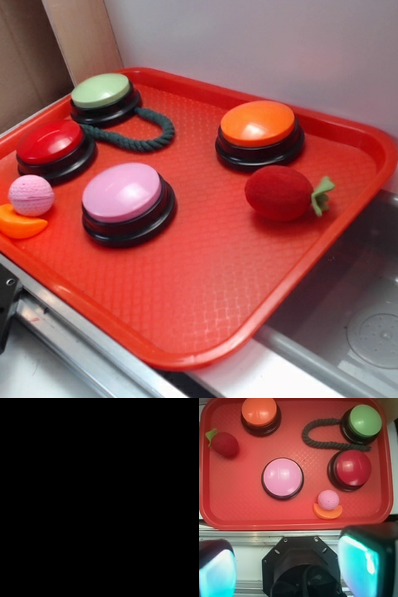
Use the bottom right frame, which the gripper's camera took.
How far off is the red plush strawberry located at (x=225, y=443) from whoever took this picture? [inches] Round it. It's roughly 10 in from the lens.
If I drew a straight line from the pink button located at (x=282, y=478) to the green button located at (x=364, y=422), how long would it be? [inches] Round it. About 8 in apart.
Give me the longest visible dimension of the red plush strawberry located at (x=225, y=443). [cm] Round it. It measures roughly 7 cm.
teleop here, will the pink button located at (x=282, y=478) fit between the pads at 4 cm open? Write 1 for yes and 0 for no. 0
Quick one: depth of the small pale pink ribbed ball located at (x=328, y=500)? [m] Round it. 0.25 m.
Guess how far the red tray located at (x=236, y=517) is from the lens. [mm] Estimated at 283 mm.
